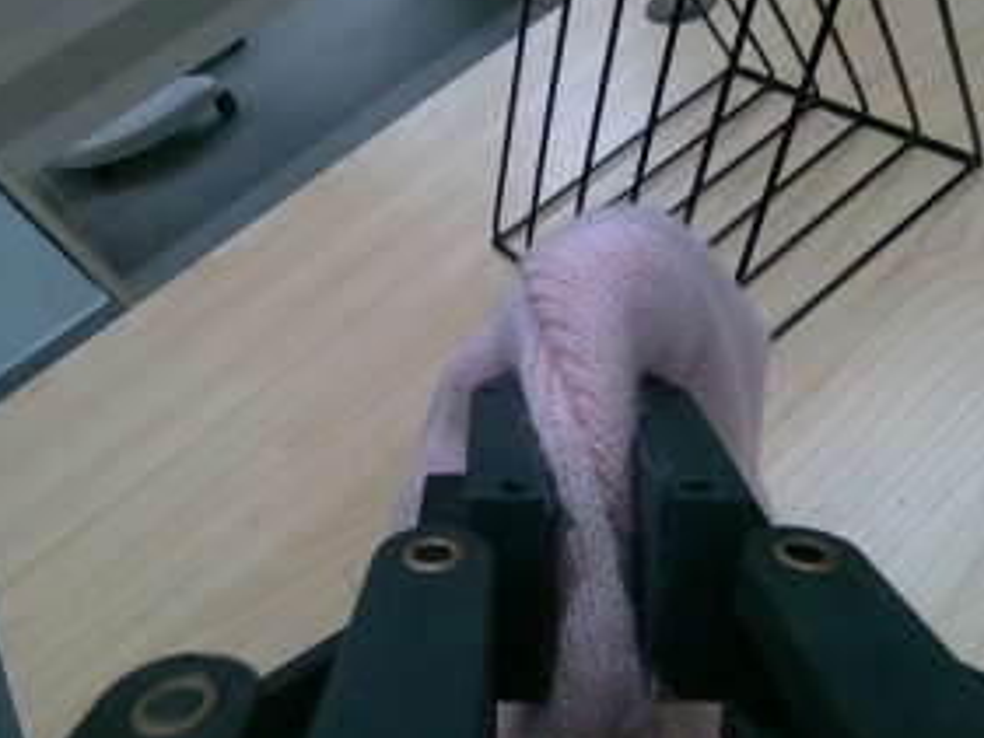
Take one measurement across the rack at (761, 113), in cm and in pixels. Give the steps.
Actual size ≈ 25.8 cm
Edges: (502, 153), (982, 153)
Apparent size = 982 - 502 = 480 px
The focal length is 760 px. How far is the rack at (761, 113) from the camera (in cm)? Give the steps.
Depth = focal length * actual size / apparent size = 760 * 25.8 / 480 = 40.9 cm
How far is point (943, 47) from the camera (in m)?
0.422
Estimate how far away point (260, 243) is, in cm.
48.9
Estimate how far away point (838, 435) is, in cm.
30.6
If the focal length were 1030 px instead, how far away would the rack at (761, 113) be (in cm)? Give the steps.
Depth = focal length * actual size / apparent size = 1030 * 25.8 / 480 = 55.4 cm
